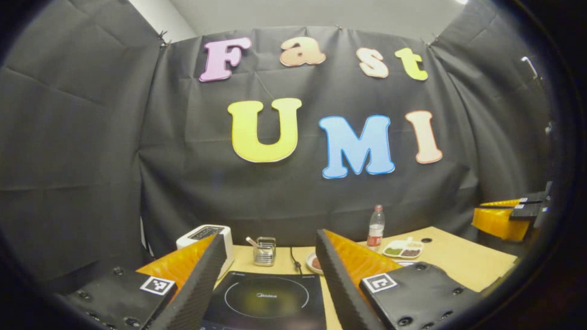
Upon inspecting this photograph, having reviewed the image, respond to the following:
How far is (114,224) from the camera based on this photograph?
547mm

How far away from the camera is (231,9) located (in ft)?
5.407

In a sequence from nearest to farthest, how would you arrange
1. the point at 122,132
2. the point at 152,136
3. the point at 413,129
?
1. the point at 122,132
2. the point at 152,136
3. the point at 413,129

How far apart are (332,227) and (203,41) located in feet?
4.682

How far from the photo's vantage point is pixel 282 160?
86.3 centimetres

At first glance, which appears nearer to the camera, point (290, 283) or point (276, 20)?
point (290, 283)

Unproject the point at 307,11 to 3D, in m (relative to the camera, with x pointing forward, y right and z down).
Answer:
(1.780, 0.291, -2.266)

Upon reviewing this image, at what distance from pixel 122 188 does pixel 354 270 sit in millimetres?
993

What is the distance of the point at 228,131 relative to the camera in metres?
0.850

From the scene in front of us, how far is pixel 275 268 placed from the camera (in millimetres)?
640

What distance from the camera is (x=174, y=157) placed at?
818 millimetres

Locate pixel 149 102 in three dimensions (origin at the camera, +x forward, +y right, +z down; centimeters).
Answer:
(82.1, -80.8, -39.5)

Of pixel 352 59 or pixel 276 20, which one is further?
pixel 276 20

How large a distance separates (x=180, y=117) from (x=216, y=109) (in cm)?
20.1

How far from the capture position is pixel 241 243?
0.832 meters

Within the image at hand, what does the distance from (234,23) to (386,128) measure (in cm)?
259.7

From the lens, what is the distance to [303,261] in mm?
693
